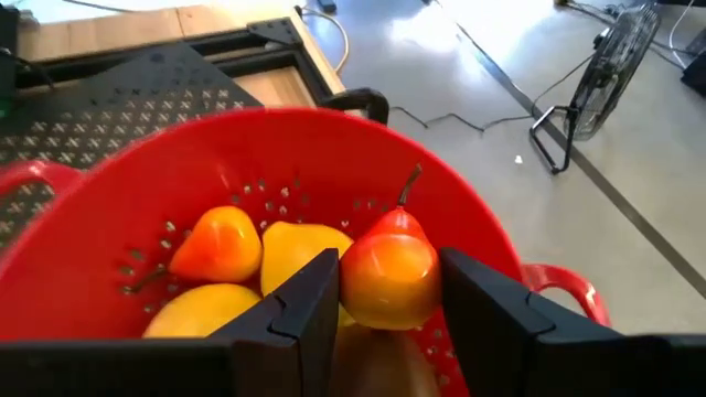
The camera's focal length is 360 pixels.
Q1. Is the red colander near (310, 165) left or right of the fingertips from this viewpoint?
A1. left

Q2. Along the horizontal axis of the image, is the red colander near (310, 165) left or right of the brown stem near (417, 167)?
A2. left

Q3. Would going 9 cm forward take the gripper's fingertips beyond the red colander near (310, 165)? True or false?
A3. true

